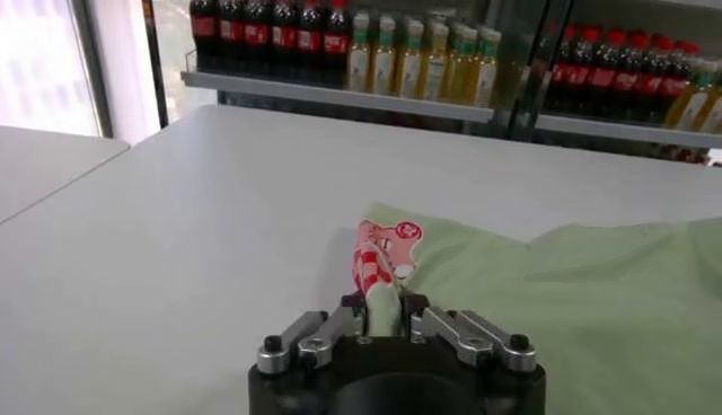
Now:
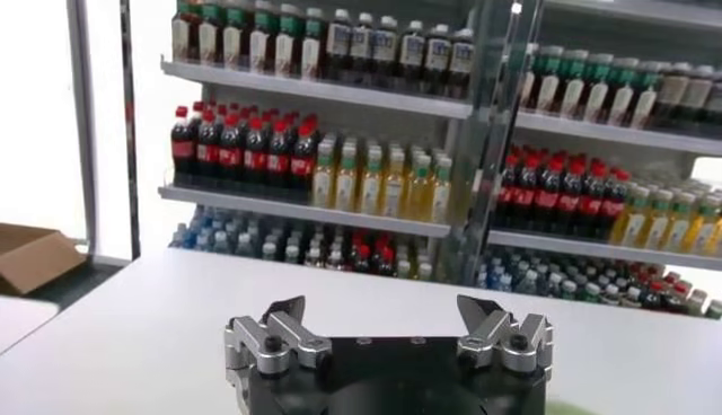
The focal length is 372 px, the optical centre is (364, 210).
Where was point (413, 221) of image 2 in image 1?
[455, 105]
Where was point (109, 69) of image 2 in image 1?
out of view
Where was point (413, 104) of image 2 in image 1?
out of view
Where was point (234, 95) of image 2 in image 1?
out of view
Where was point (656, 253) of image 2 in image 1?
[713, 136]
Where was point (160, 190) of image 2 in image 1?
[183, 75]
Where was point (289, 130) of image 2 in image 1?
[320, 3]
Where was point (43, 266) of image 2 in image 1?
hidden
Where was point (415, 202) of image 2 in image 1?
[457, 85]
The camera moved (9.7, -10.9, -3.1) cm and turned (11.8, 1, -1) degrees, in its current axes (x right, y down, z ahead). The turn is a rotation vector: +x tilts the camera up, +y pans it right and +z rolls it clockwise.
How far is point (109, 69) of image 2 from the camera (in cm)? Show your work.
Match in image 1: out of view, so can't triangulate
Depth: about 166.8 cm
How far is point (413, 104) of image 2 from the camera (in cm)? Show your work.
Match in image 1: out of view, so can't triangulate
Depth: about 105.7 cm
